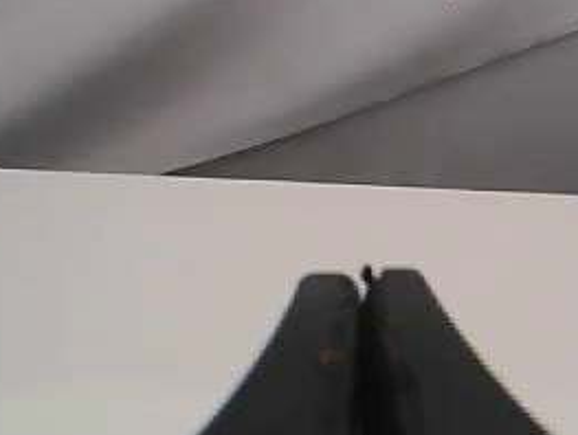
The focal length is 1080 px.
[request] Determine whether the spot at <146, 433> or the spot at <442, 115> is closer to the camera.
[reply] The spot at <146, 433>.
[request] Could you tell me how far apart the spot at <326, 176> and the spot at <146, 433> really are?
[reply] About 56.8 cm.
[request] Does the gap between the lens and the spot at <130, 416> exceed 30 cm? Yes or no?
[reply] Yes.
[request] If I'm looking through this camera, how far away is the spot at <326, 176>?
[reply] About 101.9 cm.
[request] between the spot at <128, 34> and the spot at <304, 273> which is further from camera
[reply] The spot at <128, 34>.
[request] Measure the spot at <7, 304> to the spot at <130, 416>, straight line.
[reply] About 11.3 cm.
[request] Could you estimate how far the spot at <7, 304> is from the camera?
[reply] About 55.9 cm.
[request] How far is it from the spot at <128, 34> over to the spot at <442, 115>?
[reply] About 30.6 cm.
